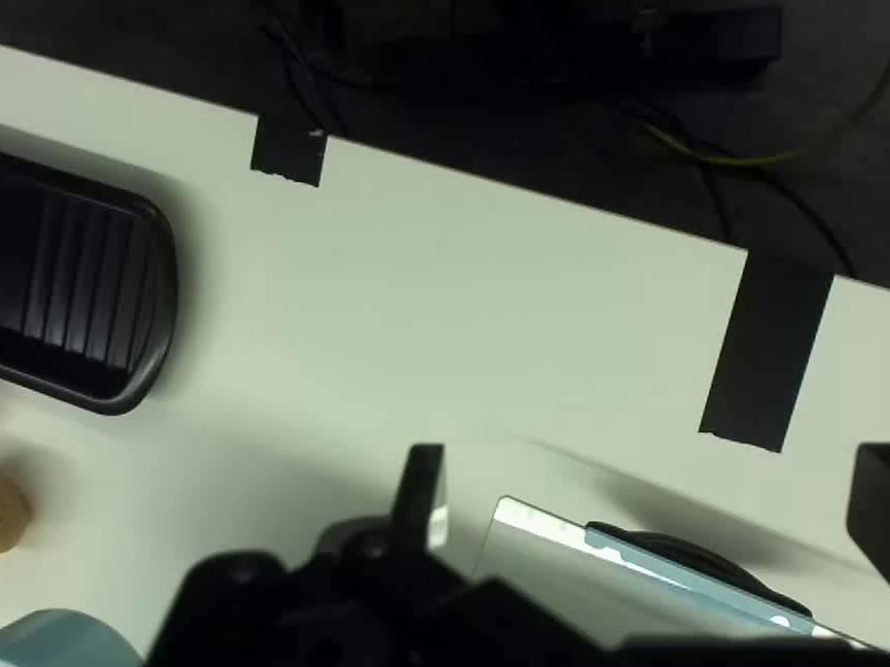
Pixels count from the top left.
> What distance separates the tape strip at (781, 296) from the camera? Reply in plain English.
The tape strip at (781, 296) lies at roughly 44.2 cm from the camera.
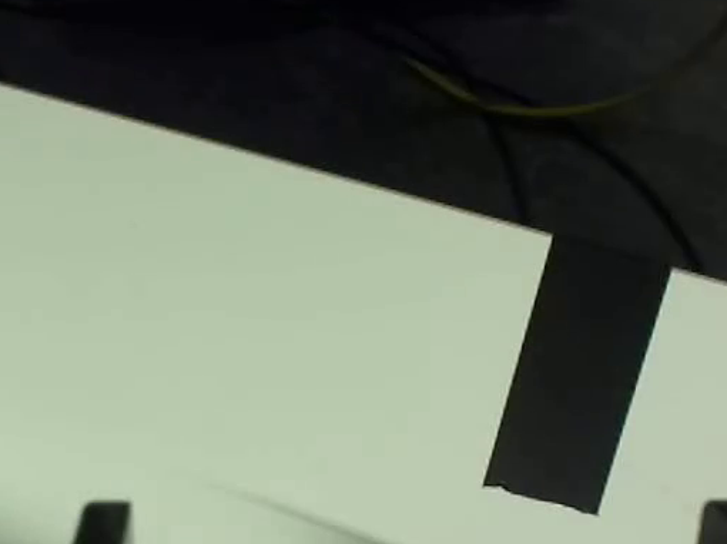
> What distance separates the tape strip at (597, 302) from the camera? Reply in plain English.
The tape strip at (597, 302) lies at roughly 44.3 cm from the camera.
